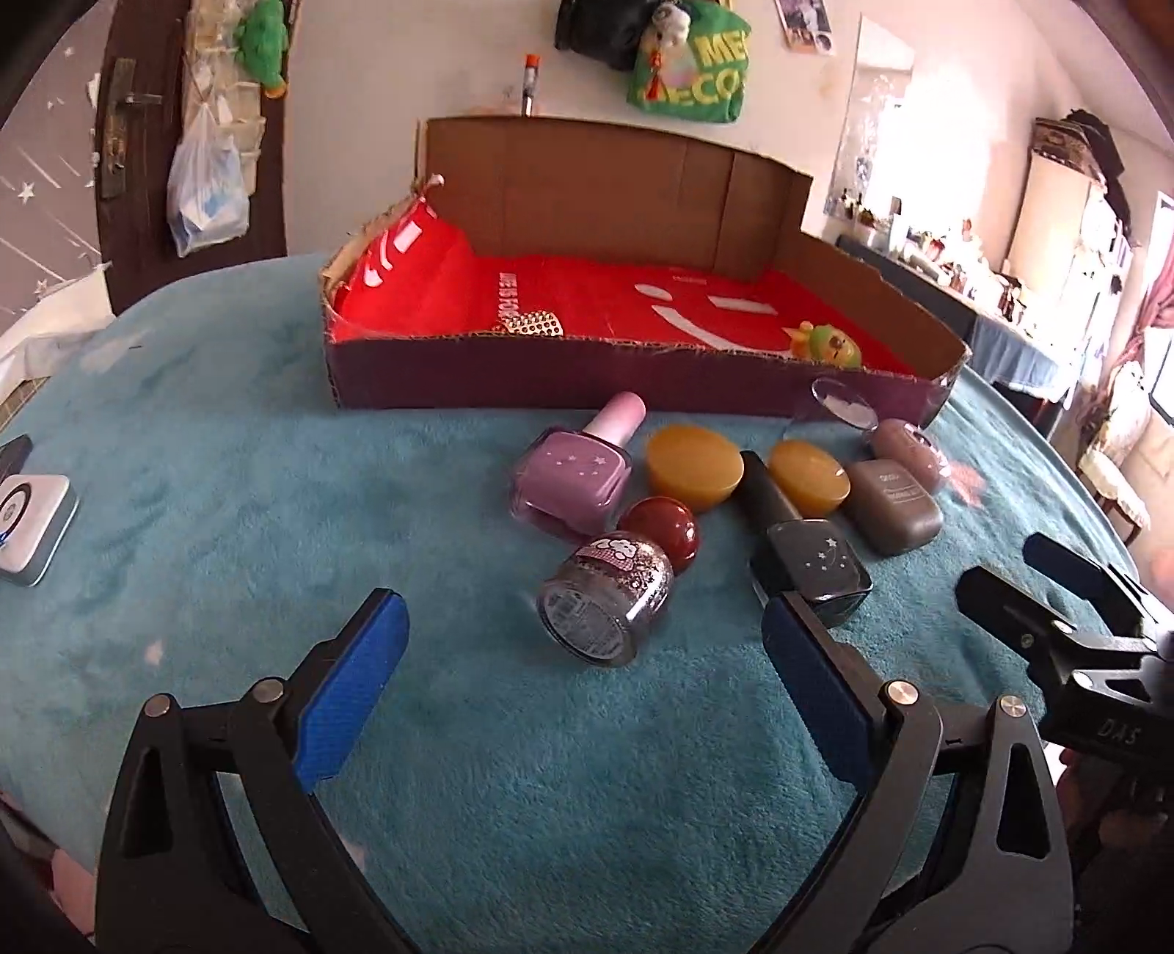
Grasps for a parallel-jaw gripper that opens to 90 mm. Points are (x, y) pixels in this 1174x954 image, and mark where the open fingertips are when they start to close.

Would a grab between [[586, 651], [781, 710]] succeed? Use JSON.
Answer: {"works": false, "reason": "finger_hits_object"}

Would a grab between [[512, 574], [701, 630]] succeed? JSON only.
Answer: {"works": true}

